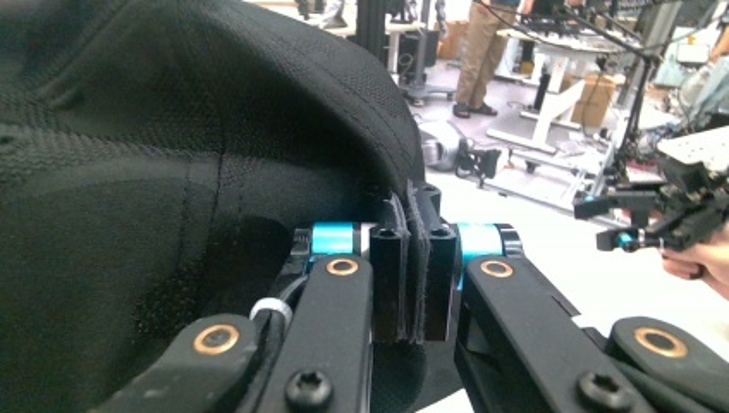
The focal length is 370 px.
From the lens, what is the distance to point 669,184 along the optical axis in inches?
16.38

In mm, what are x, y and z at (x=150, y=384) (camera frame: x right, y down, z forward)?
(-29, 24, 49)

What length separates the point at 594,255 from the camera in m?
0.558

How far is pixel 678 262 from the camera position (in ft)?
1.359

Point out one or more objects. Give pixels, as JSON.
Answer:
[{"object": "cap", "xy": [171, 172]}]

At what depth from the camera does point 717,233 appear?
379 millimetres

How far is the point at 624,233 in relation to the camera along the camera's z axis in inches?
16.28

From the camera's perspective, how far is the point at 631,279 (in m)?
0.511

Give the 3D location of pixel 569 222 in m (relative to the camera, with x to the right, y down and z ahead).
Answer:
(0.353, 0.028, 0.640)

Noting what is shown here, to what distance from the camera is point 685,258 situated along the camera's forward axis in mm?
402

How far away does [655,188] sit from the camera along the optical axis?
1.424ft
